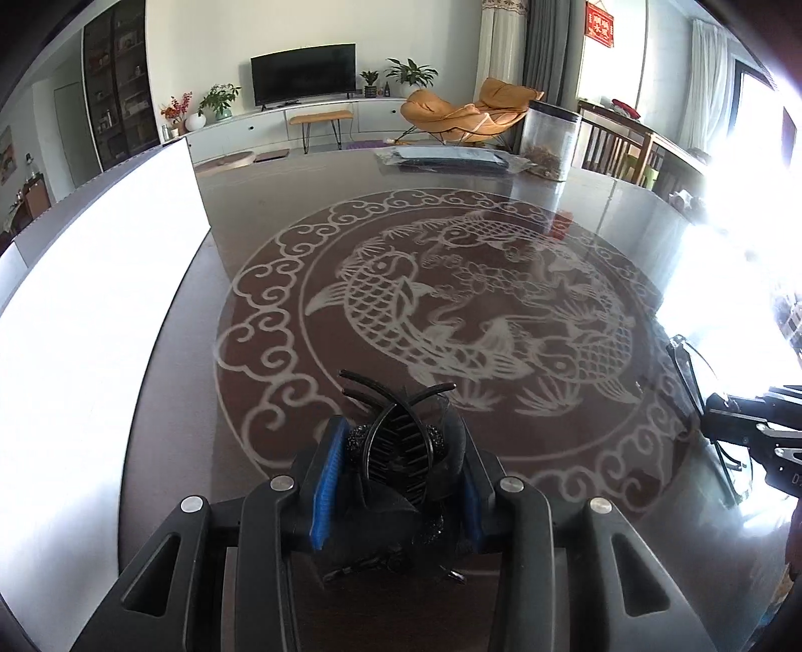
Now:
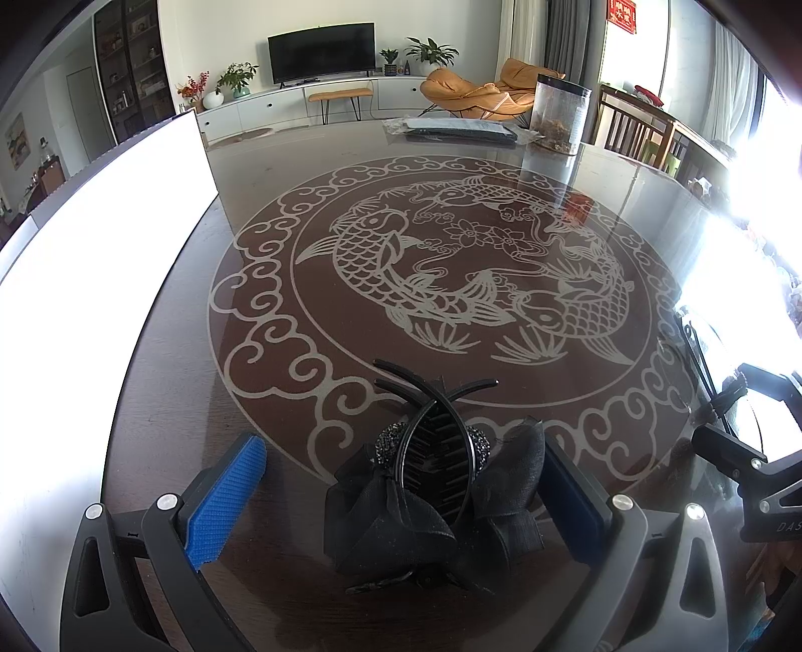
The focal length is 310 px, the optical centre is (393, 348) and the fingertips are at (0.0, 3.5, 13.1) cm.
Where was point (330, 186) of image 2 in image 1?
[330, 224]
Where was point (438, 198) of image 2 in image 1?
[442, 238]
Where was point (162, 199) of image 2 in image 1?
[156, 238]
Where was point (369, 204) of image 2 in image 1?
[374, 246]
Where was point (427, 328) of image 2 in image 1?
[452, 385]
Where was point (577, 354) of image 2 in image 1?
[591, 399]
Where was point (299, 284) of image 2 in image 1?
[313, 339]
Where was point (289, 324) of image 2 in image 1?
[309, 385]
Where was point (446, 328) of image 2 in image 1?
[469, 384]
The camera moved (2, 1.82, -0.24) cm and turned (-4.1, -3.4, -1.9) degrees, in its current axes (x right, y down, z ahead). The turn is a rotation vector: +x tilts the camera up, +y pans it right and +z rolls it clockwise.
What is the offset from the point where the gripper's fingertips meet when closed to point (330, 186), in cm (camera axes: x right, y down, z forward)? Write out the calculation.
Same point in image 1: (330, 224)
Lens distortion: too large to triangulate
Estimated depth ≈ 24.1 cm
Right of the camera ≈ -5.5 cm
Down from the camera ≈ -14.2 cm
Offset = (right, down, depth) - fingertips = (-5.5, -14.2, 24.1) - (0.0, 3.5, 13.1) = (-5.5, -17.7, 11.0) cm
If I closed now, would that point be between the fingertips? no
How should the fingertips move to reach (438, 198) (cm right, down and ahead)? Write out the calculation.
Same point in image 1: (442, 238)
Lens distortion: small
Corrected for the turn = (442, 238) rotated by (4.1, 3.4, 1.9) degrees = (467, 213)
Shift in x = 467 - 438 = 29 px
Pixels from centre = 467 - 393 = 74 px
Depth = (focal length * move right - pixels from centre * move ahead) / shift = (310 * 2 - 74 * (-0.24)) / 29 = (620 - (-17.76)) / 29 = 637.76 / 29 = 22.0 cm
Right of the camera ≈ 3.5 cm
Down from the camera ≈ -11.7 cm
Offset = (right, down, depth) - fingertips = (3.5, -11.7, 22.0) - (0.0, 3.5, 13.1) = (3.5, -15.2, 8.9) cm
If I closed now, would that point be between the fingertips? no
